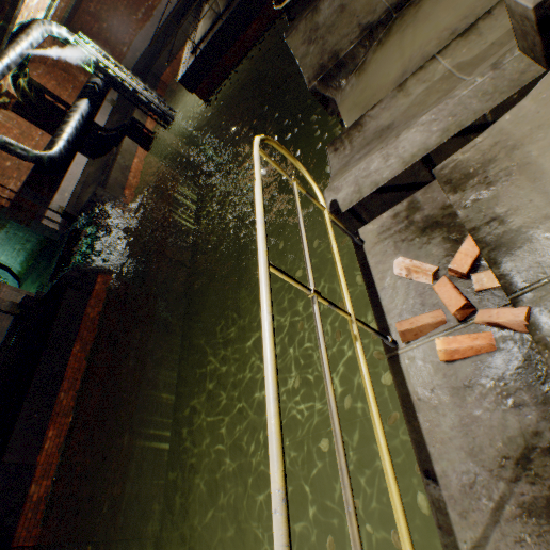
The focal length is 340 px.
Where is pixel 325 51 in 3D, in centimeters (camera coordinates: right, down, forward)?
(80, -348, 538)

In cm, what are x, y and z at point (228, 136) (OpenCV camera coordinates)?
(-289, -874, 2203)

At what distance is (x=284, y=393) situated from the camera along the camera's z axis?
1002cm

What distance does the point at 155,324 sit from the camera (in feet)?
42.5

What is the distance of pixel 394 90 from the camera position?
3.77 meters

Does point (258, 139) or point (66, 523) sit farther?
point (66, 523)

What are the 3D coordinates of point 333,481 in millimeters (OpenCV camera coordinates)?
(1366, 4814, 7783)

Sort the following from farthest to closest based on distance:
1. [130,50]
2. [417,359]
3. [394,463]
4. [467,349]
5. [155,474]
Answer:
[130,50] > [155,474] > [394,463] > [417,359] > [467,349]

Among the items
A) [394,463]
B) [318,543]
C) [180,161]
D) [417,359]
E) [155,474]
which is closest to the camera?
[417,359]

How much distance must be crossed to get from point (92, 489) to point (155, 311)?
5.96m

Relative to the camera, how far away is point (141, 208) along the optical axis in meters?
15.5

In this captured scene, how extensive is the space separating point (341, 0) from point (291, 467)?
9.78m

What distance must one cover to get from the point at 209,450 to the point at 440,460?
10.2 metres

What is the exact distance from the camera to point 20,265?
674 inches

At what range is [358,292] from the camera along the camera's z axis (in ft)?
31.0

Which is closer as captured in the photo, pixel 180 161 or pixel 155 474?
pixel 155 474

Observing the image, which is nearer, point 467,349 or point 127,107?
point 467,349

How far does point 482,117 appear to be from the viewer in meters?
2.37

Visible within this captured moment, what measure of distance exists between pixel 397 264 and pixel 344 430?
21.8 ft

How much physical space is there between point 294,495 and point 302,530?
0.73m

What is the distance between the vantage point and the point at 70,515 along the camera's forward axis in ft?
27.6

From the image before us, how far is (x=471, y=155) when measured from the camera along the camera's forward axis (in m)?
2.45

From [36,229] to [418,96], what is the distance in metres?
15.8
